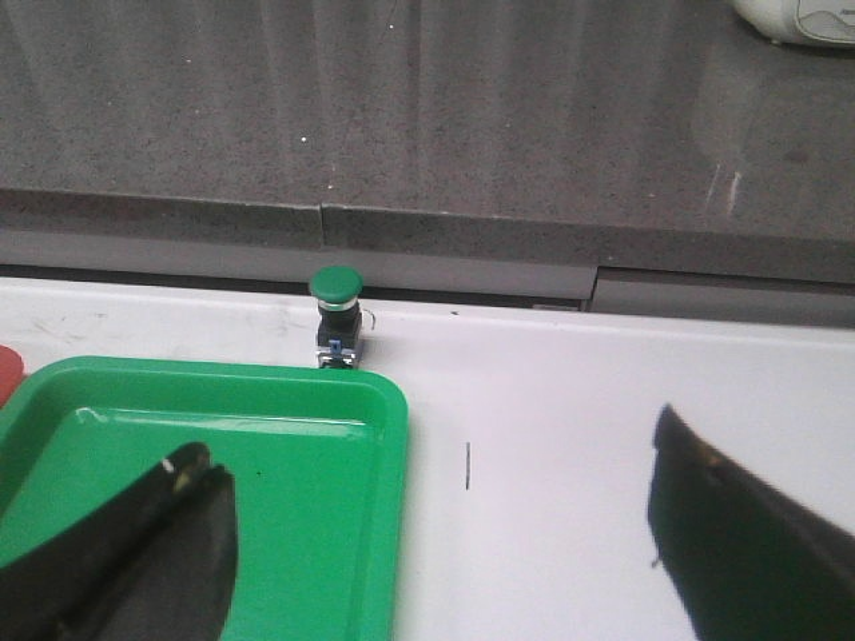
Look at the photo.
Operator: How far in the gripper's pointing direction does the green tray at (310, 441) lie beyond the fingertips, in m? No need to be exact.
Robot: 0.29m from the fingertips.
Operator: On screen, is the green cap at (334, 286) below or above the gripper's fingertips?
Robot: In the picture, the green cap at (334, 286) is above the gripper's fingertips.
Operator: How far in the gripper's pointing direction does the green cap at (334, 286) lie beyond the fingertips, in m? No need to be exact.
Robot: 0.34m from the fingertips.
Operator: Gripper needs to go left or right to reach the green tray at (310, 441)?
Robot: My answer: left.
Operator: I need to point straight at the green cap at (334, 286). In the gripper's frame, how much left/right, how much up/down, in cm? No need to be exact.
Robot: Move 7cm to the left and 8cm down.
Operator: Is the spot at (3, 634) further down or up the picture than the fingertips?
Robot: The spot at (3, 634) is further down in the picture.
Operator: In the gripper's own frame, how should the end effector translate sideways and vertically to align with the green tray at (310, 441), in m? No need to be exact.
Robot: Shift 0.08m to the left and 0.17m down.
